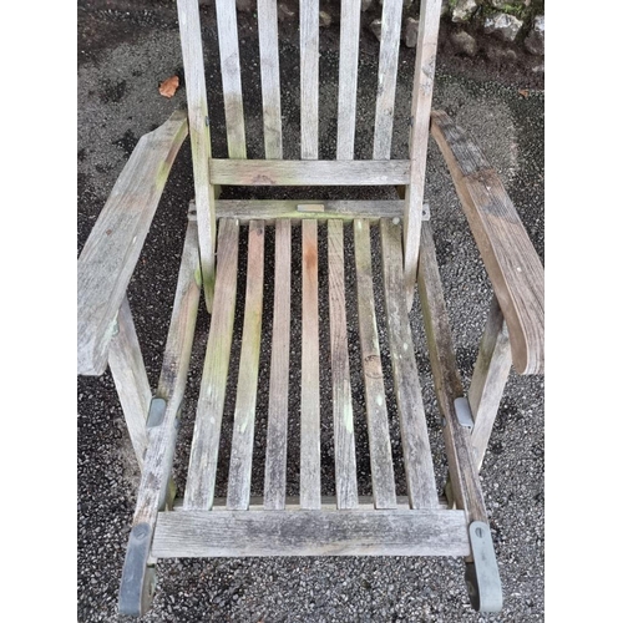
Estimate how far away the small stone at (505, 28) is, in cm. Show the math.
Edges: (485, 19), (518, 33)
Actual size ≈ 12.8 cm
Apparent size = √((518 − 485)² + (33 − 19)²) = 36 px
Focal length ≈ 570 px
Distance from the camera = focal length × actual size / apparent size = 570 × 12.8 / 36 = 202.7 cm
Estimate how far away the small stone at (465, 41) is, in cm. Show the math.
Edges: (451, 43), (476, 43)
Actual size ≈ 9.6 cm
Apparent size = 476 − 451 = 25 px
Distance from the camera = focal length × actual size / apparent size = 570 × 9.6 / 25 = 218.9 cm
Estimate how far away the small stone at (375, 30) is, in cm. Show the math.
Edges: (379, 18), (377, 41)
Actual size ≈ 8.5 cm
Apparent size = √((379 − 377)² + (41 − 18)²) = 23 px
Distance from the camera = focal length × actual size / apparent size = 570 × 8.5 / 23 = 210.7 cm
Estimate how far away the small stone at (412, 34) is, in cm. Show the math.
Edges: (412, 17), (409, 48)
Actual size ≈ 11.1 cm
Apparent size = √((412 − 409)² + (48 − 17)²) = 31 px
Distance from the camera = focal length × actual size / apparent size = 570 × 11.1 / 31 = 204.1 cm
